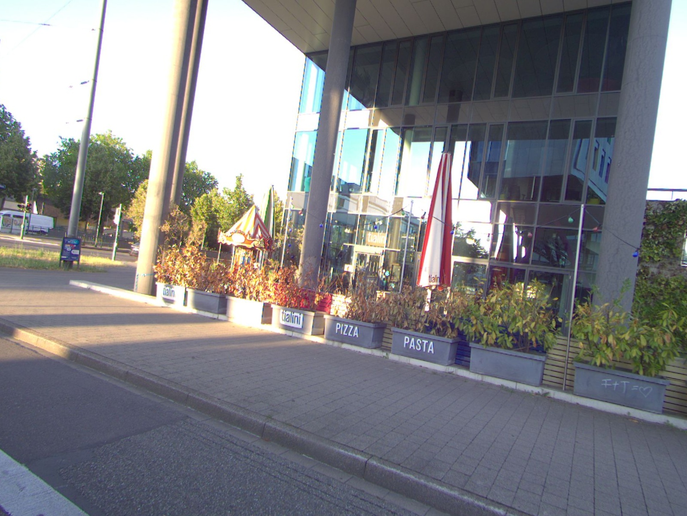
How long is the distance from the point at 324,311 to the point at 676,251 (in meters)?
15.2

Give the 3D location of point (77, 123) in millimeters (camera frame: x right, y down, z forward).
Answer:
(-10878, -5287, 17735)

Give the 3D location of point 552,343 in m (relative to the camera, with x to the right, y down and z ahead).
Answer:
(2.88, 1.13, 5.74)

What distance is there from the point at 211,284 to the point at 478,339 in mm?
5781

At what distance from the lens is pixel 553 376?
19.9 feet

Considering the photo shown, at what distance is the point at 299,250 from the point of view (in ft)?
42.6

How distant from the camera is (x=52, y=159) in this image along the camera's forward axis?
62.7 meters

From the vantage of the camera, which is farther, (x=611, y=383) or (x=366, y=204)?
(x=366, y=204)

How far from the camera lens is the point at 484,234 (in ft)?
21.6

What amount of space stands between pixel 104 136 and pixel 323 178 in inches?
2889

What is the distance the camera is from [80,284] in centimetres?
1188

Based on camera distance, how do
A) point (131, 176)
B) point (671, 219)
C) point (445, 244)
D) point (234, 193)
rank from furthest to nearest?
point (131, 176), point (234, 193), point (671, 219), point (445, 244)

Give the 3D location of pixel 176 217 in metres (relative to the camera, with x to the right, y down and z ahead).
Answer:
(-4.72, -1.10, 12.13)

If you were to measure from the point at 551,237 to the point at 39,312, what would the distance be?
13730mm

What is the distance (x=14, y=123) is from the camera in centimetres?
5767

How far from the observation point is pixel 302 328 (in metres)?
7.82

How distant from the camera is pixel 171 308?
9.80 metres

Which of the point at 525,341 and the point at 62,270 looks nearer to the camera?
the point at 525,341

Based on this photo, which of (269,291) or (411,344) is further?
(269,291)

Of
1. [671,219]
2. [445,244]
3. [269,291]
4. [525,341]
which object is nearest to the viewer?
[525,341]

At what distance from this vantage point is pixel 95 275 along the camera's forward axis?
16.2 meters

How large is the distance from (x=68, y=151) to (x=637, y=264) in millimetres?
78363

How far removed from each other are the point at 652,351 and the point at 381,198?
12393mm
